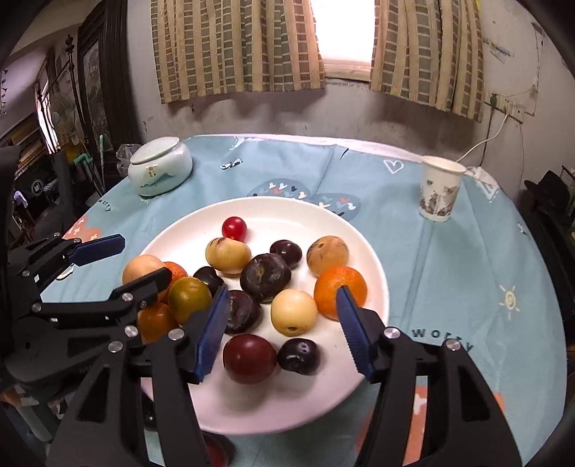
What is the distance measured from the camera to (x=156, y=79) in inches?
36.11

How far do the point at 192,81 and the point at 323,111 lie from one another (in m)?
0.652

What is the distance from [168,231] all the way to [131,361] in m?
0.208

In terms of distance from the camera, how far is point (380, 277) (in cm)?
17.7

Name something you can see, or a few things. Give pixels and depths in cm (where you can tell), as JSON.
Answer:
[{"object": "paper cup", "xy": [440, 192], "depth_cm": 24.2}, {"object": "pale yellow fruit", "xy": [294, 311], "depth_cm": 15.4}, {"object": "white plate", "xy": [344, 237]}, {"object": "lidded pale green jar", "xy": [160, 171], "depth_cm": 33.5}, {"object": "large peach-coloured fruit", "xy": [142, 268], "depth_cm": 14.9}]

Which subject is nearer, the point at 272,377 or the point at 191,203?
the point at 272,377

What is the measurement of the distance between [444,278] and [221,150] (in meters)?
0.505

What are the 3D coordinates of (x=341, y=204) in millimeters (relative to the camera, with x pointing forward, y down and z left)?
(307, -44, -82)

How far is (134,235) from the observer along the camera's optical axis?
279 mm

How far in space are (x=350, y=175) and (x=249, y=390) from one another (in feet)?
1.125

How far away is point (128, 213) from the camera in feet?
1.085

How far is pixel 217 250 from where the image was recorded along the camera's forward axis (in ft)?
0.643

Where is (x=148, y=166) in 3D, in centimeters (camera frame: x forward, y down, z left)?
(32.4, -12.1, 24.0)

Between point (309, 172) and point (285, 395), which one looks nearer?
point (285, 395)

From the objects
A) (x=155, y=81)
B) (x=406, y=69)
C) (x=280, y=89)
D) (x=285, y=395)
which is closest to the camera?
(x=285, y=395)

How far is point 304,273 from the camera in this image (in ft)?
0.726

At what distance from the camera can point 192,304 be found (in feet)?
0.504

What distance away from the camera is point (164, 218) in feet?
1.008
